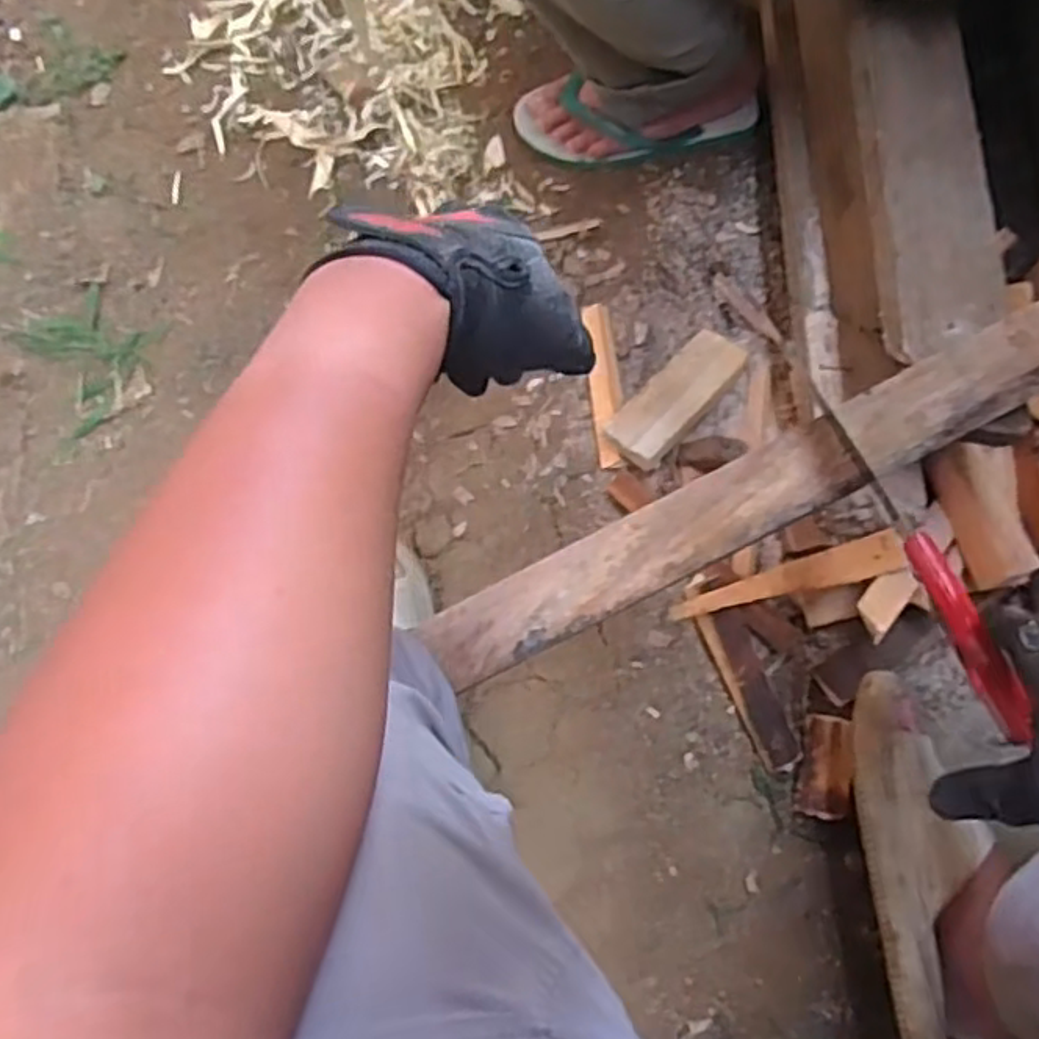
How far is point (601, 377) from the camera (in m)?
0.897
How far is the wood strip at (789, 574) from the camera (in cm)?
79.5
